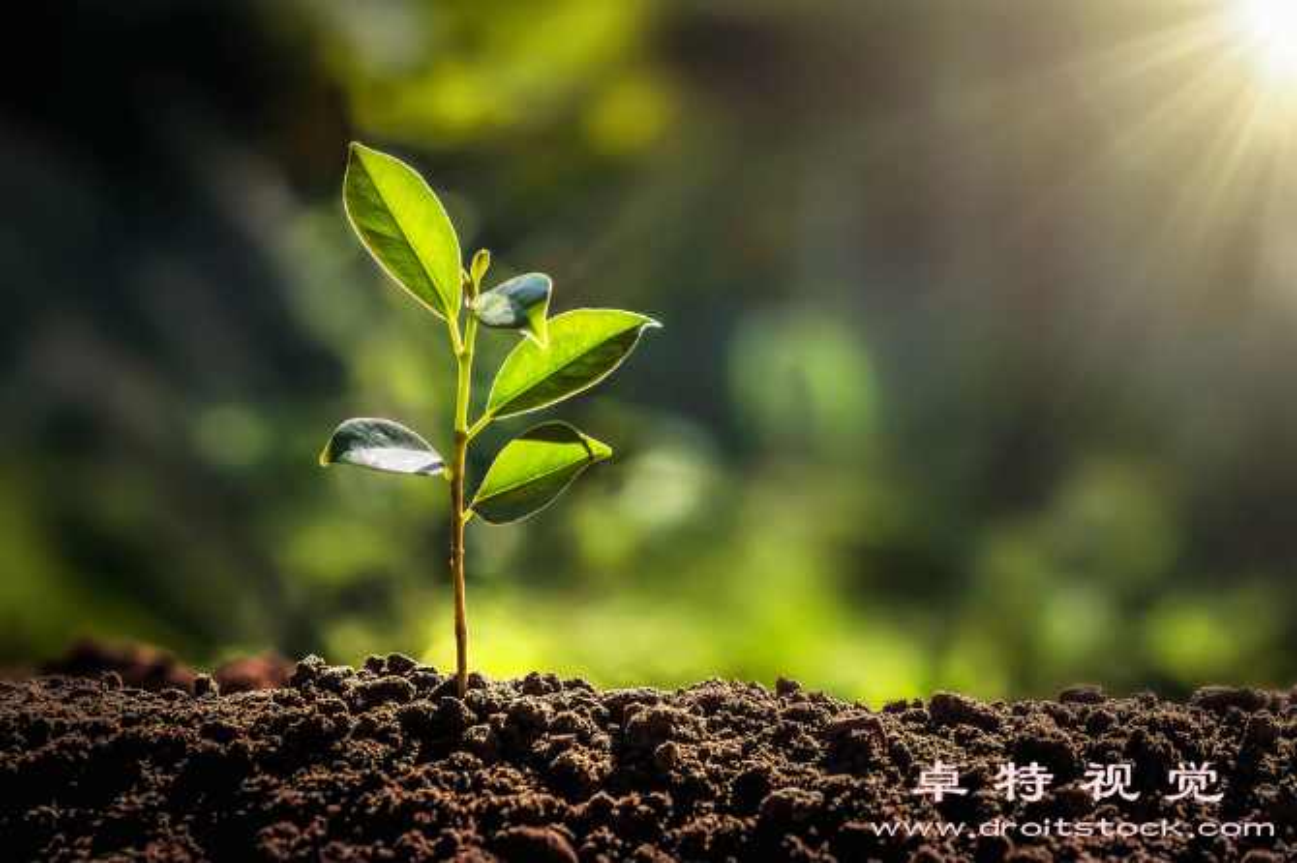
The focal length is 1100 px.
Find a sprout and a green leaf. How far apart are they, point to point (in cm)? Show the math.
Sprout: pixel (517, 384), depth ≈ 30.3 cm
Green leaf: pixel (403, 227), depth ≈ 29.2 cm
Difference across the image ≈ 5.1 cm
Depth difference = 30.3 − 29.2 = 1.1 cm
Straight-line distance = √(difference across the image² + depth difference²) = √(5.1² + 1.1²) = 5.2 cm
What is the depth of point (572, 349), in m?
0.299
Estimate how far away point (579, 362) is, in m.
0.298
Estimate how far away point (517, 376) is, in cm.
30.3
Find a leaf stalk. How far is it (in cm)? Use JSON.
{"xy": [459, 496], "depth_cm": 29.8}
